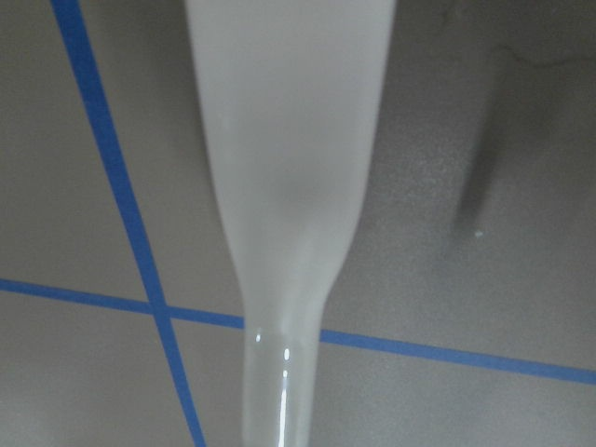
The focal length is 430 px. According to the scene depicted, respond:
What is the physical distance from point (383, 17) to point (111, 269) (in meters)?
0.173

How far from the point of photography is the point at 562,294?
17.1 centimetres

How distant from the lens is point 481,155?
140mm

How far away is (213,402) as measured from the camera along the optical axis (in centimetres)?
28.4

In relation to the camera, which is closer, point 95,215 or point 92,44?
point 92,44

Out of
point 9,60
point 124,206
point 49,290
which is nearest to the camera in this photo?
point 9,60

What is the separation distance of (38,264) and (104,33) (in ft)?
0.466

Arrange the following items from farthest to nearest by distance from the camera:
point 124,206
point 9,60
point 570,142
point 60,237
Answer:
point 60,237, point 124,206, point 9,60, point 570,142

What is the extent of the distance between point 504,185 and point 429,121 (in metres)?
0.035

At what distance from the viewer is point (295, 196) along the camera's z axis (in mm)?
156

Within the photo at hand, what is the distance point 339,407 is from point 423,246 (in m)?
0.137

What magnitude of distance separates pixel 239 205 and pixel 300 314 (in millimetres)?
57

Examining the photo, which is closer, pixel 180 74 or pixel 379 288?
pixel 180 74

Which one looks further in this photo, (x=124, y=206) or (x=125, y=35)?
(x=124, y=206)

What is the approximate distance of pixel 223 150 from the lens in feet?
0.508

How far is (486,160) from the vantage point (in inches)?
5.56

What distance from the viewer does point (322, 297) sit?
0.619 ft

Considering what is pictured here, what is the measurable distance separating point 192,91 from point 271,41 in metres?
0.035

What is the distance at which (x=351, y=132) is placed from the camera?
0.142 m

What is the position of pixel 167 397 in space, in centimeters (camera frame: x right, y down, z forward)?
(-9.0, 11.9, 29.3)

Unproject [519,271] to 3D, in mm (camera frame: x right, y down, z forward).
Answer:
(86, 19, 168)

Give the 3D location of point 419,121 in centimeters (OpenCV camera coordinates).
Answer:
(3.8, -3.2, 13.7)

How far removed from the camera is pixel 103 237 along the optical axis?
0.665ft
